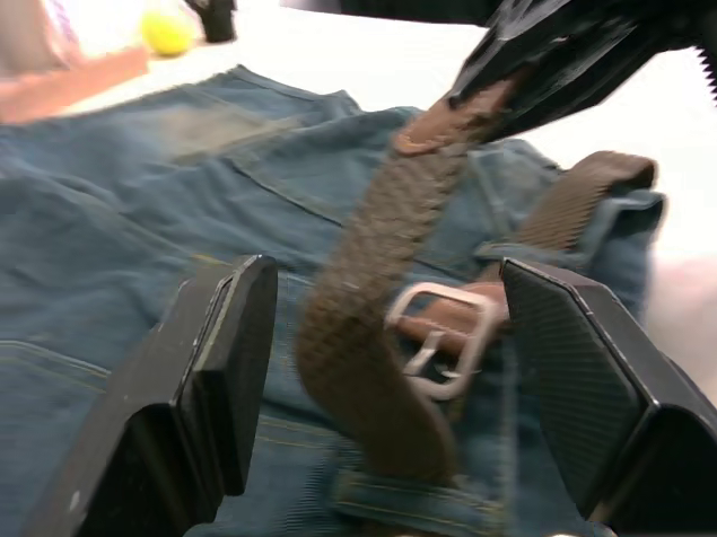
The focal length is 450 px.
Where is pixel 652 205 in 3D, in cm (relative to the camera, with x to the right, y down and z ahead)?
(16.4, -3.5, 24.6)

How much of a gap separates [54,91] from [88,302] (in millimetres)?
359

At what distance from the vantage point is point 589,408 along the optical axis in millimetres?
65

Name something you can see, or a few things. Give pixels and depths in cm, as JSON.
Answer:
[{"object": "braided belt", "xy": [370, 325], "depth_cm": 10.4}]

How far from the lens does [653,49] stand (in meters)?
0.14

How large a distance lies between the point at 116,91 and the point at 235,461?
0.56 metres

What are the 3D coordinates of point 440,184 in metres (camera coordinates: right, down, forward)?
(0.022, -0.023, 0.119)

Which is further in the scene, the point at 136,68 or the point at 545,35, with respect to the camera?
the point at 136,68

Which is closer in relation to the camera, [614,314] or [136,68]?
[614,314]

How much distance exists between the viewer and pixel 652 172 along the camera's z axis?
0.26 meters

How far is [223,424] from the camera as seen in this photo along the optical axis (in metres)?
0.06

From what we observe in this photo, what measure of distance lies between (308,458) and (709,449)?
0.14 m

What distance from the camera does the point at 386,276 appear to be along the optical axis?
106 mm

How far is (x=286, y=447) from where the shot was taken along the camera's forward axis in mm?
168

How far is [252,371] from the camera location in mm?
72

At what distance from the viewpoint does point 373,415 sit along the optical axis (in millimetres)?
123

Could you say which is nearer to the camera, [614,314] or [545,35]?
[614,314]

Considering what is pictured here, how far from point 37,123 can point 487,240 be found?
1.362 ft
